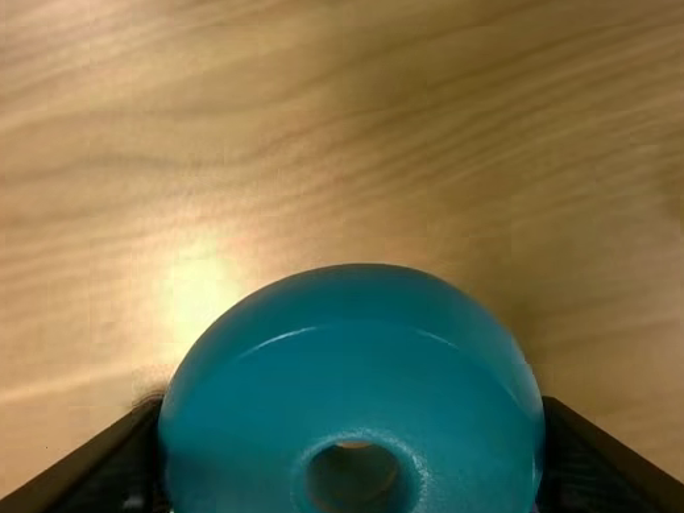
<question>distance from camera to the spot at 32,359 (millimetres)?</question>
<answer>221</answer>
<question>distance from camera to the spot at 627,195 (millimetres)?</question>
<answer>206</answer>
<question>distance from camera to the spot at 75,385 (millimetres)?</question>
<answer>225</answer>
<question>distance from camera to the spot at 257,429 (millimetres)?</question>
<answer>72</answer>
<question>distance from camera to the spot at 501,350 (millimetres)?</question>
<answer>75</answer>
